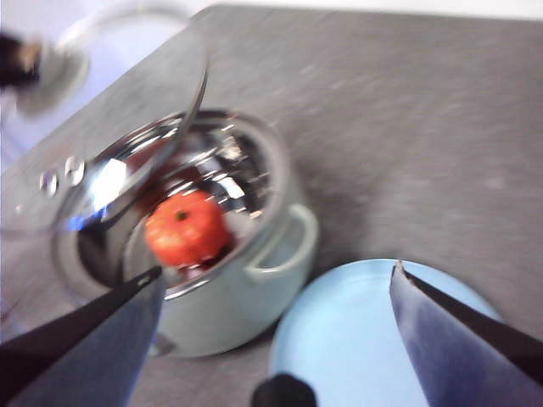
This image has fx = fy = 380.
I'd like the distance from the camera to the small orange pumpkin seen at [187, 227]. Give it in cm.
36.3 centimetres
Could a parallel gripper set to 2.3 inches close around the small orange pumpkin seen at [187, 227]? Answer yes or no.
no
